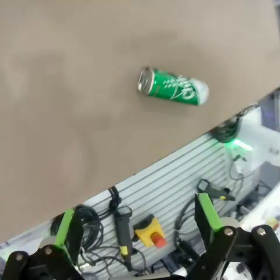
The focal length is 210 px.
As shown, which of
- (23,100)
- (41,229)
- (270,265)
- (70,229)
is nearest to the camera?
(270,265)

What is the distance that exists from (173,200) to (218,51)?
1.580 feet

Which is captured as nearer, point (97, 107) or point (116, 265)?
point (97, 107)

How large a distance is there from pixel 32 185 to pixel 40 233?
213mm

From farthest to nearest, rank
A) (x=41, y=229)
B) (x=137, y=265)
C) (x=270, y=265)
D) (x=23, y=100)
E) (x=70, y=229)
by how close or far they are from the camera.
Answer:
(x=137, y=265) → (x=41, y=229) → (x=23, y=100) → (x=70, y=229) → (x=270, y=265)

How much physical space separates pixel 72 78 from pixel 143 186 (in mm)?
398

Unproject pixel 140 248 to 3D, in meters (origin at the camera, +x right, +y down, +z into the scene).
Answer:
(0.007, 0.349, 0.624)

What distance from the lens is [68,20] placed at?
275 mm

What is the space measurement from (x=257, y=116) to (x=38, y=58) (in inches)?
31.42

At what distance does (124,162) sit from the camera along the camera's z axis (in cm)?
39.1

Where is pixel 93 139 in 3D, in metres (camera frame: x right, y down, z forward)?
(-0.079, -0.001, 0.350)

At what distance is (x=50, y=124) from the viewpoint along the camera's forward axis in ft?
0.99

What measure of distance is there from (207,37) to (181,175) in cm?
43.0

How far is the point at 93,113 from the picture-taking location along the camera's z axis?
13.33 inches

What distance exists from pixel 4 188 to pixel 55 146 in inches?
4.30

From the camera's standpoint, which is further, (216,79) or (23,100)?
(216,79)

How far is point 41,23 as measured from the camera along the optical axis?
25.4 cm

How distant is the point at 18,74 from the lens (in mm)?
256

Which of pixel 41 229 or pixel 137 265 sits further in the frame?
pixel 137 265

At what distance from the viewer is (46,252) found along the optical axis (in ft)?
0.28

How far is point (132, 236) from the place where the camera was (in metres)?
0.59

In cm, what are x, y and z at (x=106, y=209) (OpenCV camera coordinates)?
(-8.8, 18.6, 53.9)

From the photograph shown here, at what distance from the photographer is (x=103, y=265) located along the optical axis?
0.55 metres
